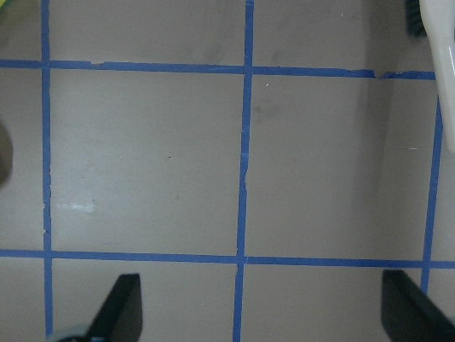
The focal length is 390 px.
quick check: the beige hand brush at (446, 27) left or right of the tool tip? Right
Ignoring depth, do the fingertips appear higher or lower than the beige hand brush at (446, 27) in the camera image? Lower
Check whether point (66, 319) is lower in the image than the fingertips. Yes
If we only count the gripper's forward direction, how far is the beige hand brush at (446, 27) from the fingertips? Around 27.3 cm
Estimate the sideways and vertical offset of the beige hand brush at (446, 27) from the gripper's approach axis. Right by 21.7 cm and up by 15.1 cm
